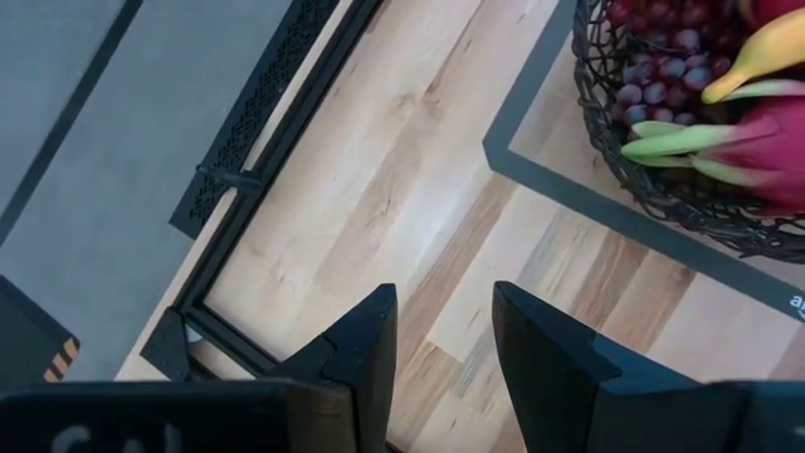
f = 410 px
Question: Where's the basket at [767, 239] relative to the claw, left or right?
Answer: right

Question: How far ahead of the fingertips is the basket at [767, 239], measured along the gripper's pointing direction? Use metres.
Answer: 0.160

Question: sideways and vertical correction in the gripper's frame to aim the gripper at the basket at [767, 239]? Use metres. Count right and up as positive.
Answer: 0.236, -0.044

